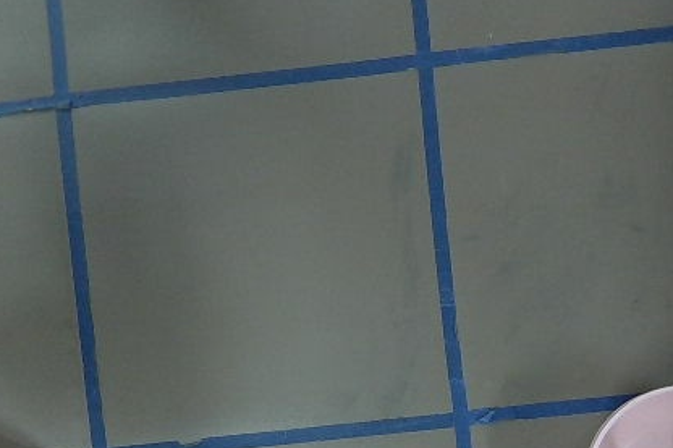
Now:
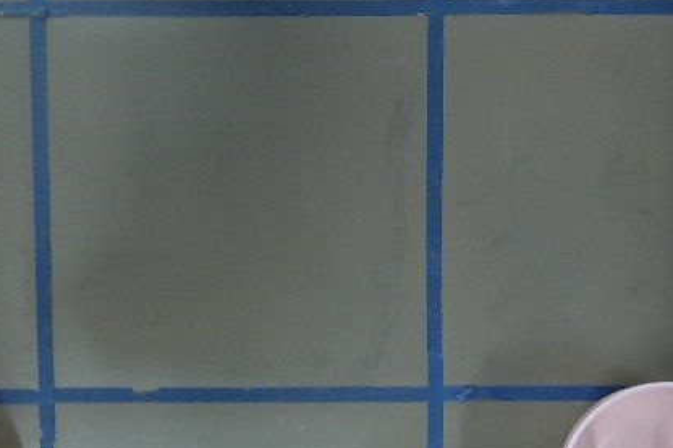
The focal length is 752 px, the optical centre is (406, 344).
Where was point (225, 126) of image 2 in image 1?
[242, 192]
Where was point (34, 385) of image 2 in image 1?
[88, 447]
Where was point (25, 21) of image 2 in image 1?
[51, 114]
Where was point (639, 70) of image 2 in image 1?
[619, 98]
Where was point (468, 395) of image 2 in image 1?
[492, 417]
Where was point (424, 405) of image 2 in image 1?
[452, 430]
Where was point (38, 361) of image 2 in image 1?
[89, 425]
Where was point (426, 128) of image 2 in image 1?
[427, 173]
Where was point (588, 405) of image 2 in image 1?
[606, 414]
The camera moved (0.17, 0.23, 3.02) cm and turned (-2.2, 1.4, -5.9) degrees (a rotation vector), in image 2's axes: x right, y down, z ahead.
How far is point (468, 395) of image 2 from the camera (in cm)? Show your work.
Match in image 1: (492, 417)
Lens distortion: small
Corrected for the turn = (492, 417) rotated by (2.2, -1.4, 5.9) degrees = (467, 395)
Shift in x = 467 - 468 = -1 px, too small to triangulate
Estimated depth ≈ 46.9 cm
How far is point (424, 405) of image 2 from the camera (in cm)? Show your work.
Match in image 1: (452, 430)
Lens distortion: small
Corrected for the turn = (452, 430) rotated by (2.2, -1.4, 5.9) degrees = (426, 404)
Shift in x = 426 - 424 = 2 px, too small to triangulate
Estimated depth ≈ 46.9 cm
